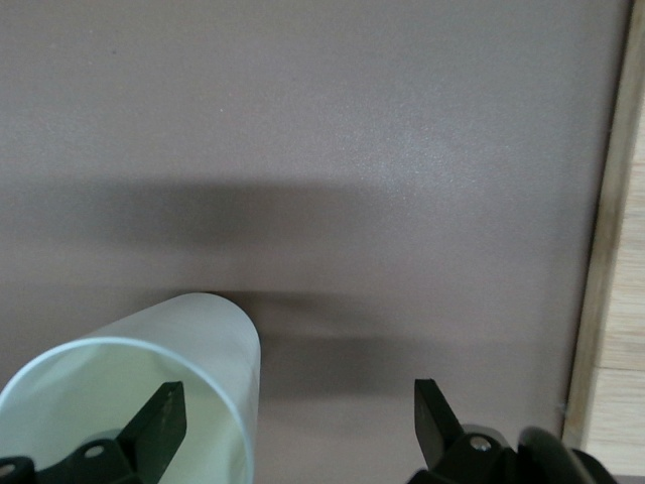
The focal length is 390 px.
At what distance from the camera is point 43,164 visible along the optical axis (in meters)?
0.178

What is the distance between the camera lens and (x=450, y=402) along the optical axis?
0.197 meters

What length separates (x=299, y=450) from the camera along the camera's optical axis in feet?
0.656

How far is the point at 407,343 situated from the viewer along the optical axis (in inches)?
7.57

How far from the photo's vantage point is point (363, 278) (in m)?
0.187

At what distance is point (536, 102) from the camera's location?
17.6 centimetres

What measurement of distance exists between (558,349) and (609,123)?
11.0 centimetres

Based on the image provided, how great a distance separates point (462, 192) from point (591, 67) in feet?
0.259

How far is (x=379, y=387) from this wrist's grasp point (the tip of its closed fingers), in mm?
51

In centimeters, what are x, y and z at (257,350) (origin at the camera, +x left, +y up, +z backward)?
(3.1, -4.9, -17.7)

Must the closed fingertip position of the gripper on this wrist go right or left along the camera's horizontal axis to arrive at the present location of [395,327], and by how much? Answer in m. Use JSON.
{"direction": "right", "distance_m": 0.045}

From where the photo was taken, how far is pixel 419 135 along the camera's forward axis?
178 millimetres

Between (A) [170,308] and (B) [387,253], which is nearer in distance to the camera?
(A) [170,308]

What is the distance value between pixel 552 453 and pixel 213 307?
0.423 feet

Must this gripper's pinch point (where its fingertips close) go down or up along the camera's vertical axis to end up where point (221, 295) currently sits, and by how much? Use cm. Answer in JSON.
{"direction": "up", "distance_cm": 3.5}

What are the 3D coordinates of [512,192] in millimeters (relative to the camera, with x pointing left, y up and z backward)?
(-88, 24, -182)

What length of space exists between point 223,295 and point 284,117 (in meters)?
0.089

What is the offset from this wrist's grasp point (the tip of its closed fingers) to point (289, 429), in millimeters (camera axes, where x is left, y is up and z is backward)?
(7, -35, -34)

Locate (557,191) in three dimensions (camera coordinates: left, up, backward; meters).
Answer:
(-0.110, 0.025, -0.182)

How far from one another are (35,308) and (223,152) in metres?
0.119

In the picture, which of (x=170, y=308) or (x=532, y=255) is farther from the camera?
(x=532, y=255)

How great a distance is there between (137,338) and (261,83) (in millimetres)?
120

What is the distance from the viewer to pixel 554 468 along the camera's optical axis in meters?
0.092

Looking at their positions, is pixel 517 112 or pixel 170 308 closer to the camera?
pixel 170 308

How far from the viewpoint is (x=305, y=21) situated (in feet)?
0.557
